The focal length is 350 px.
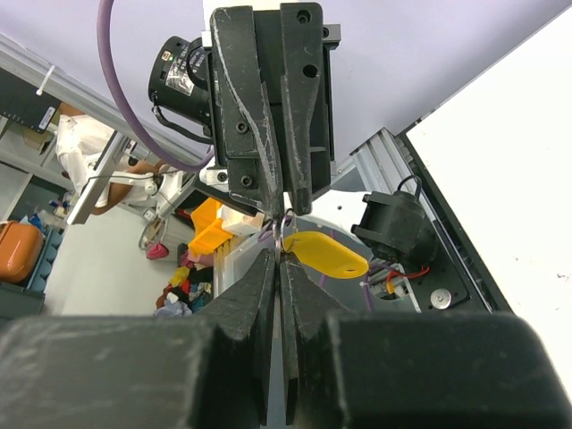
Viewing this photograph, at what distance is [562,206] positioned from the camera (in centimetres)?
43.8

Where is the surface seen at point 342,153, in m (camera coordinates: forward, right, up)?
(0.766, 0.127, 0.130)

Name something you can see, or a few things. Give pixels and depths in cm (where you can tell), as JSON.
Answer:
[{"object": "yellow-capped key", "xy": [326, 255], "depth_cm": 15.4}, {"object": "thin silver keyring", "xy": [284, 234]}]

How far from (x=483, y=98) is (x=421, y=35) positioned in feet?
0.491

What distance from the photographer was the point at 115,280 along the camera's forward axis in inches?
94.41

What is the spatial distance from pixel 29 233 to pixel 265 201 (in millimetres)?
2415

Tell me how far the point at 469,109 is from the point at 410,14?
0.186 m

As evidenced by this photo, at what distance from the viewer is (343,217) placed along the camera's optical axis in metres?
0.483

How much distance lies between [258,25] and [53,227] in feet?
8.692

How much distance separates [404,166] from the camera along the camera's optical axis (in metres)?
0.652

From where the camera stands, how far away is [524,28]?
0.601 metres

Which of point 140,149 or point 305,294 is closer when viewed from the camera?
point 305,294

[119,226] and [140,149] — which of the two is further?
[119,226]

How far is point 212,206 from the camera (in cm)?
103.3

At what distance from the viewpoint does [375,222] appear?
45.9cm

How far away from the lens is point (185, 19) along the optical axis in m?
0.525

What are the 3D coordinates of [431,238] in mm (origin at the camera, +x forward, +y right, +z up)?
(511, 214, -36)

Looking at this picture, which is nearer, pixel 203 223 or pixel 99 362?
pixel 99 362
